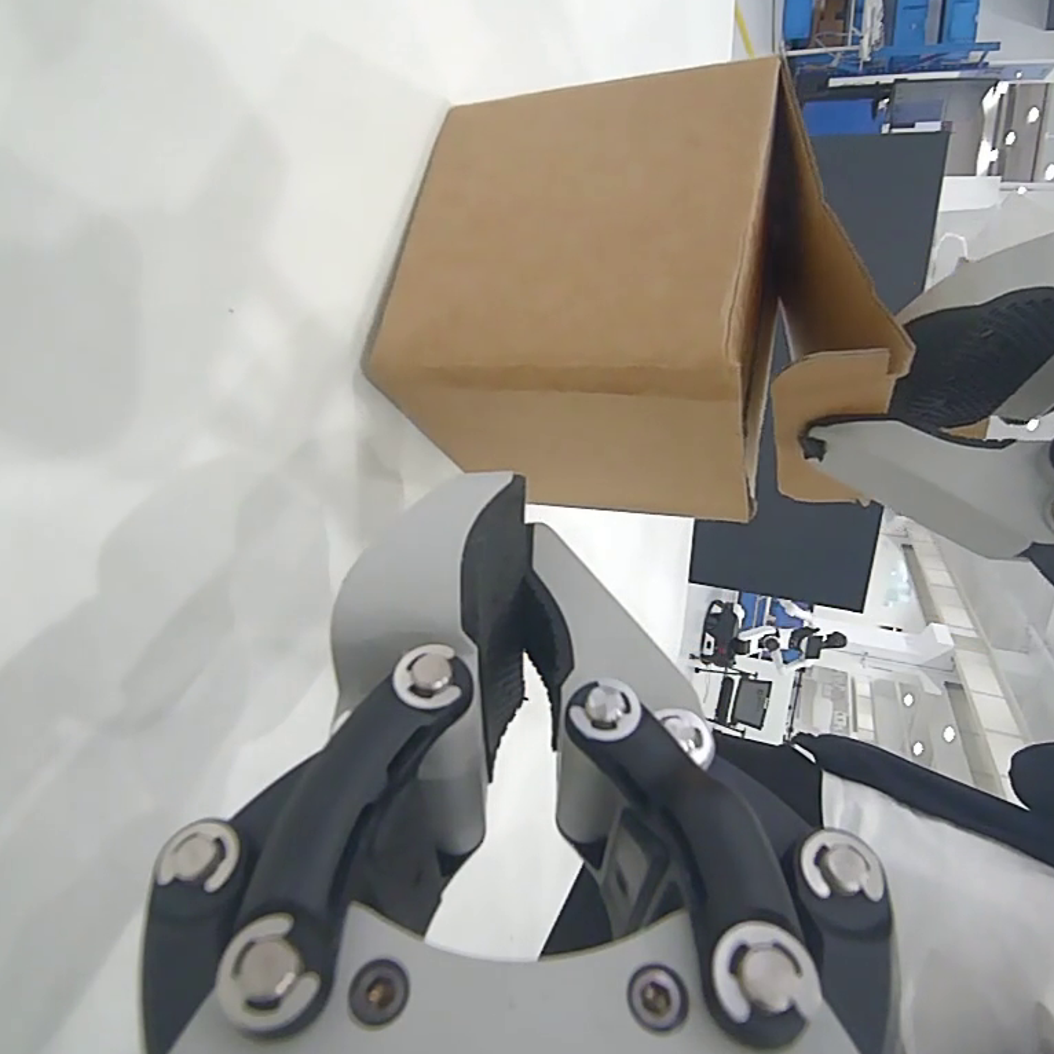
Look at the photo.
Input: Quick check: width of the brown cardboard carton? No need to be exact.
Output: For the brown cardboard carton, the width is 11 cm.
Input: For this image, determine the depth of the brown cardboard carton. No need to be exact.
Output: The range from the camera to the brown cardboard carton is 14 cm.
